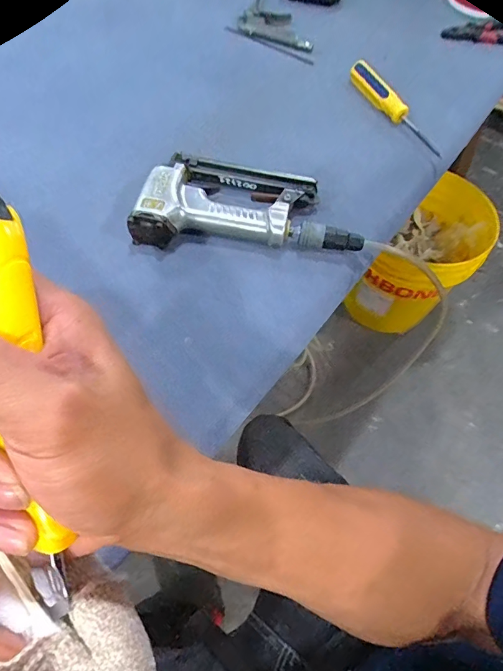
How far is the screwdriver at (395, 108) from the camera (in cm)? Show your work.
Edges: (352, 65), (440, 158)
Actual size parallel to the image plane ≈ 18.0 cm
Size in pixels = sqrt((440 - 352)^2 + (158 - 65)^2) = 128 px
Focal length ≈ 420 px
Distance = focal length * actual size / size in pixels = 420 * 18.0 / 128 = 59.1 cm
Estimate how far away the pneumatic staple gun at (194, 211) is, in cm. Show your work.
Edges: (129, 233), (363, 236)
Actual size parallel to the image plane ≈ 27.3 cm
Size in pixels = sqrt((363 - 129)^2 + (236 - 233)^2) = 234 px
Distance = focal length * actual size / size in pixels = 420 * 27.3 / 234 = 49.0 cm
